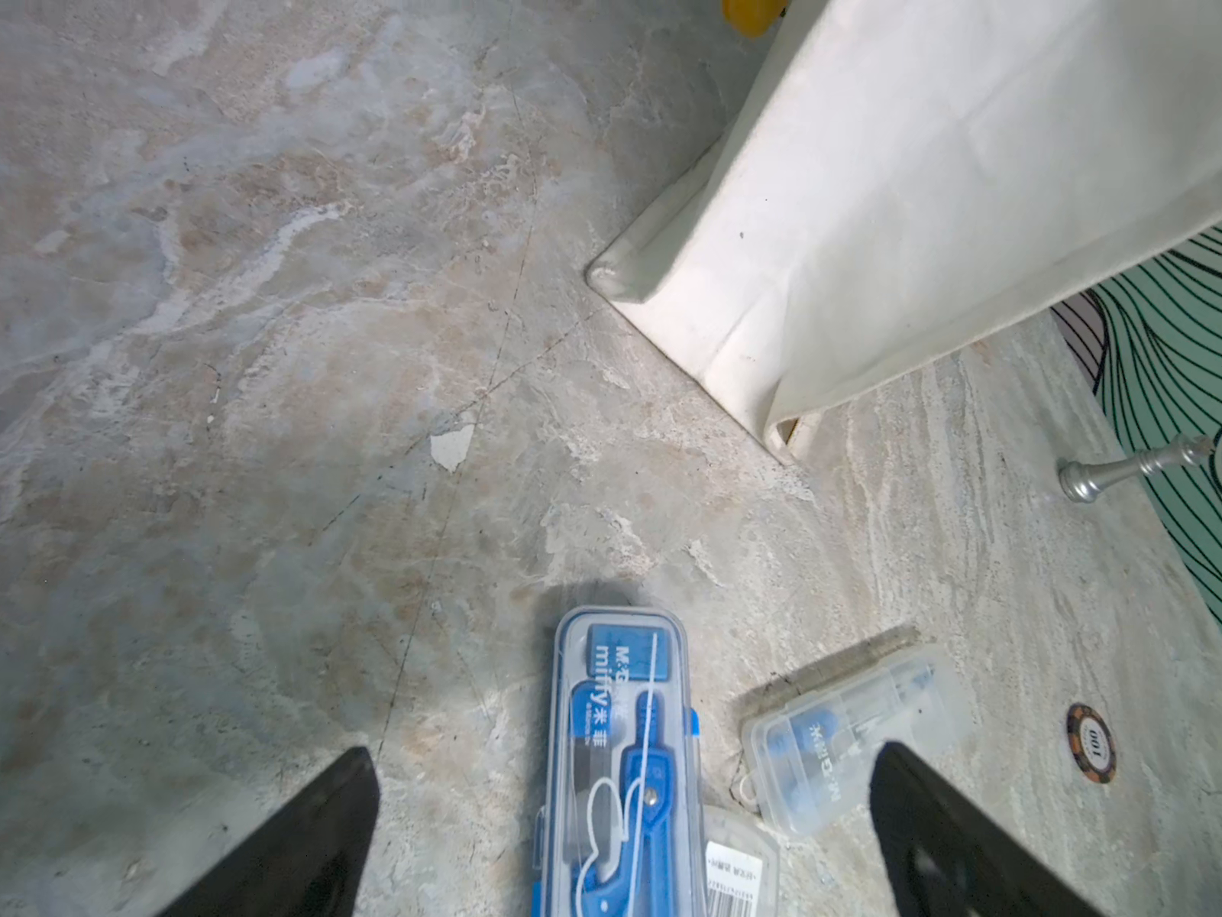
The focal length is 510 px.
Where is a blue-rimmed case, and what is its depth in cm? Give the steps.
Position in the image: (616, 848)
Opposite edges: (547, 761), (698, 761)
Size in pixels = 698 - 547 = 151 px
Physical size ≈ 5.2 cm
Distance = focal length * physical size / size in pixels = 510 * 5.2 / 151 = 17.6 cm
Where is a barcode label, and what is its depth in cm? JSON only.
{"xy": [734, 870], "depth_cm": 18.4}
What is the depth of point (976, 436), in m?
0.36
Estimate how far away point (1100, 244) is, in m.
0.16
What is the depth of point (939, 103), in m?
0.17
